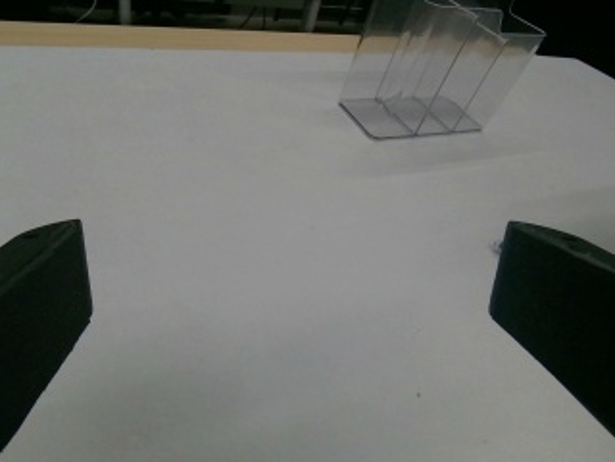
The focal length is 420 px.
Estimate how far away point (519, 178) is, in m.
0.332
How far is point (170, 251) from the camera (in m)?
0.215
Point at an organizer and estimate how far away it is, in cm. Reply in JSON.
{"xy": [444, 51], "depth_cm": 28.9}
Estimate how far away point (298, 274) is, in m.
0.220
